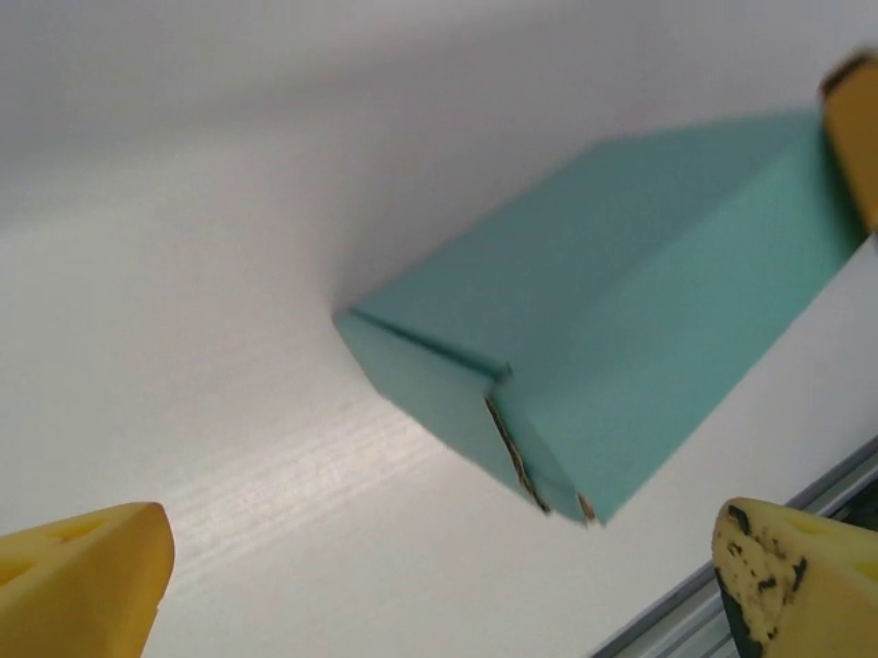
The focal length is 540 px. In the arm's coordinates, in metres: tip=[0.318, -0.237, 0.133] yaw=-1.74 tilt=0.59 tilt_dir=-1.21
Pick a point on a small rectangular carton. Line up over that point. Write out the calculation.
Small rectangular carton: at (618, 300)
Spot straight below the gripper: (281, 375)
Offset right in the picture ≈ 0.048 m
Offset up in the picture ≈ 0.036 m
Picture right, in the arm's axes = (cos(yaw), sin(yaw)) = (cos(-1.74), sin(-1.74)) = (-0.168, -0.986)
Picture up, in the arm's axes = (-sin(yaw), cos(yaw)) = (0.986, -0.168)
Move = offset right × picture right + offset up × picture up = 0.048 × (-0.168, -0.986) + 0.036 × (0.986, -0.168) = (0.027, -0.053) m
Goal = tip + move = (0.318, -0.237) + (0.027, -0.053) = (0.345, -0.290) m
Length of the move = √(0.027² + (-0.053)²) = 0.059 m
Already lined up (within 0.02 m)? 0.059 ≥ 0.02, so no
